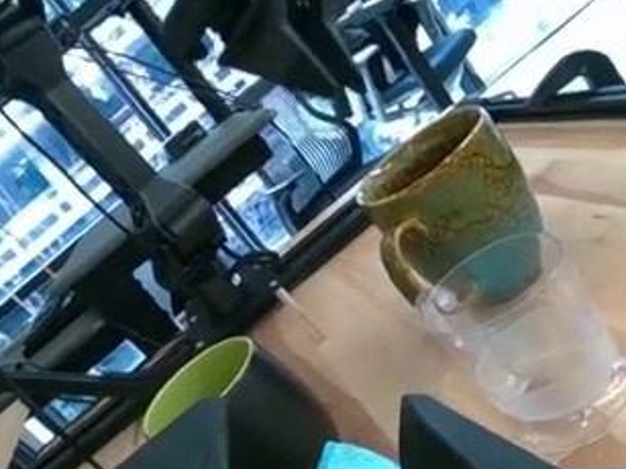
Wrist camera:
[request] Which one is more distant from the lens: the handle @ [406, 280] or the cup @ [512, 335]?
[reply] the handle
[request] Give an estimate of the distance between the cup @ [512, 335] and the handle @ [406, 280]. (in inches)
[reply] 4.1 in
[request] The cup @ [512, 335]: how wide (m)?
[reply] 0.066 m
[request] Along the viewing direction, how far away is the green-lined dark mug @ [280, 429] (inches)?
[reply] 14.9 in
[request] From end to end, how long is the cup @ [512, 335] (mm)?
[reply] 112 mm
